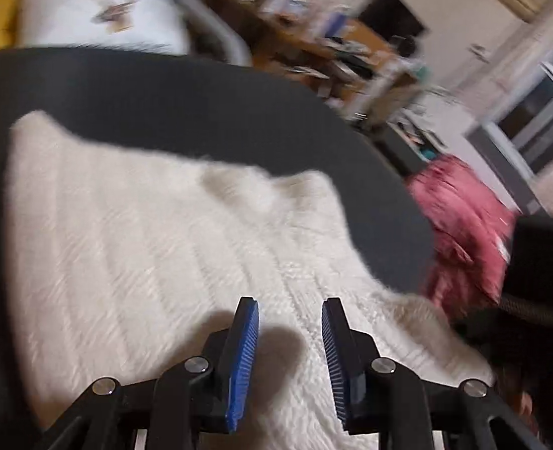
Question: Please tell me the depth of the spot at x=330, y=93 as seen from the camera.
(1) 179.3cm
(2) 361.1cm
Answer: 1

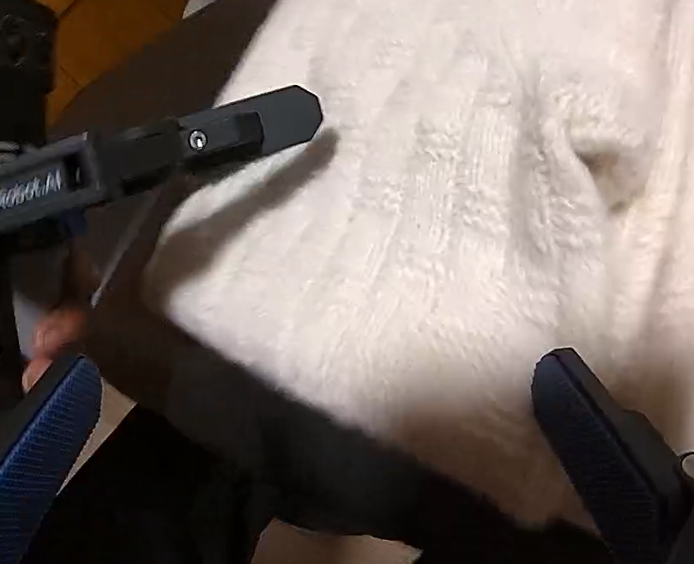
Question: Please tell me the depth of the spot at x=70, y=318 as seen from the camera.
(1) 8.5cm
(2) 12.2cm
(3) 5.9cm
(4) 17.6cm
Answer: 4

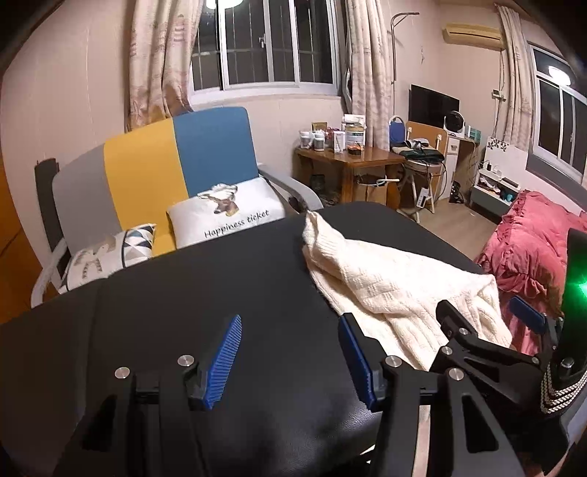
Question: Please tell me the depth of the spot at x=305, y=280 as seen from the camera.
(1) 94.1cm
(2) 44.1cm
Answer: 2

